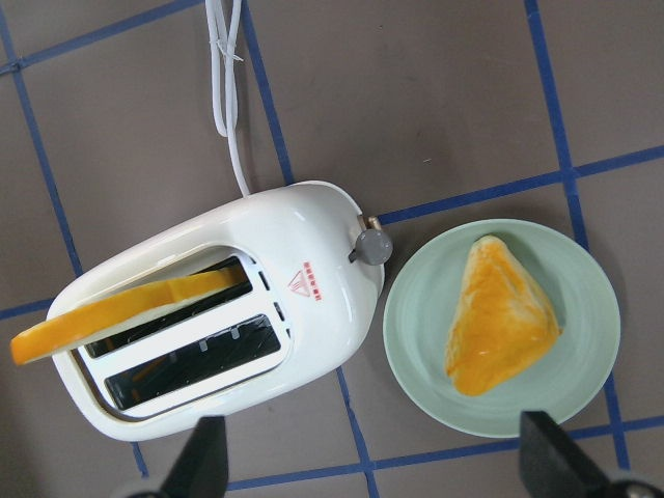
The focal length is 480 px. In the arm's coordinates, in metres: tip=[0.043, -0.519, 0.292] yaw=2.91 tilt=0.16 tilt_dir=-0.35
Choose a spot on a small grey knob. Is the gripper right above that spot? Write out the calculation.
Small grey knob: at (375, 248)
Going straight down, the gripper lands at: (397, 286)
Error right in the image: about -0.010 m
Error up in the image: about 0.043 m
Image right, in the arm's axes = (cos(yaw), sin(yaw)) = (cos(2.91), sin(2.91)) = (-0.973, 0.230)
Image up, in the arm's axes = (-sin(yaw), cos(yaw)) = (-0.230, -0.973)
Move = error right * image right + error up * image up = -0.010 * (-0.973, 0.230) + 0.043 * (-0.230, -0.973) = (0.000, -0.044) m
Goal = tip + move = (0.043, -0.519) + (0.000, -0.044) = (0.043, -0.563) m
Distance to move = sqrt(0.000^2 + (-0.044)^2) = 0.044 m
Lined up (within 0.02 m)? 0.044 >= 0.02, so no
